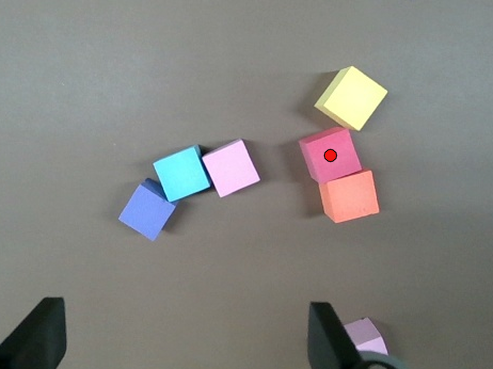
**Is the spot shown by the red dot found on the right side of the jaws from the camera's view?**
Yes.

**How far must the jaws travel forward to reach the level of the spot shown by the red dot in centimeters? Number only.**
39.6

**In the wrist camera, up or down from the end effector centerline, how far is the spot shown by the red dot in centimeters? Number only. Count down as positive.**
-4.3

